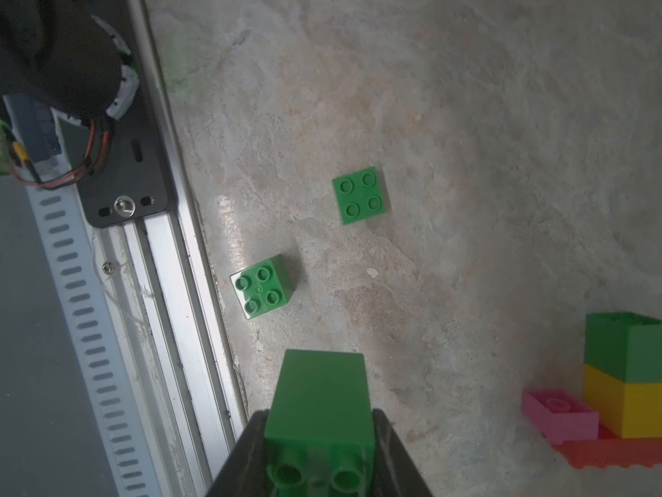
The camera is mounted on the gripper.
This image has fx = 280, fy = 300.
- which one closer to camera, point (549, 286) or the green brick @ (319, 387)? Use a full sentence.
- From the camera's viewpoint, the closer of point (549, 286) and the green brick @ (319, 387) is the green brick @ (319, 387).
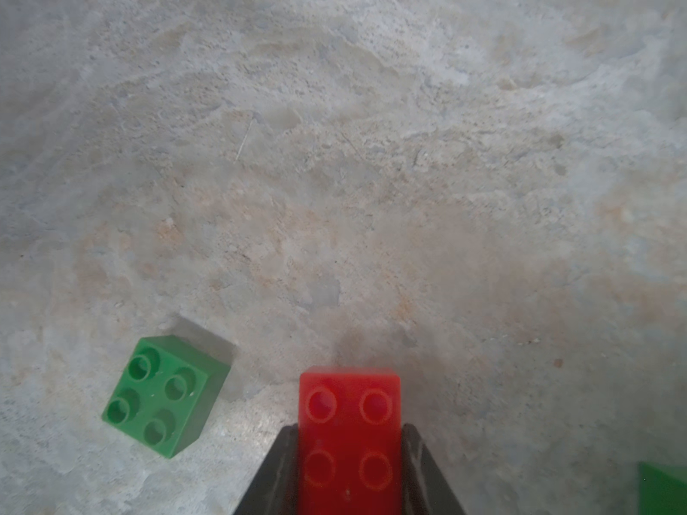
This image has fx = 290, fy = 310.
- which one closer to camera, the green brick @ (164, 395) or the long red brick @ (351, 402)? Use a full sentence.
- From the camera's viewpoint, the closer of the green brick @ (164, 395) and the long red brick @ (351, 402) is the long red brick.
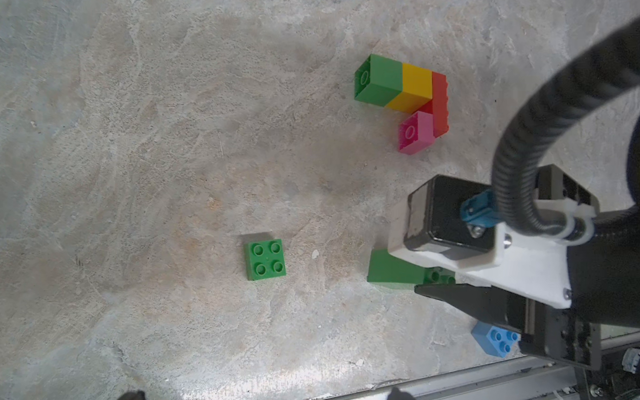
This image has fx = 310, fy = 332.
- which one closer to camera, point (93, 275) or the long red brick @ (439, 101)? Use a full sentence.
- From the camera's viewpoint, the closer of point (93, 275) and the long red brick @ (439, 101) is point (93, 275).
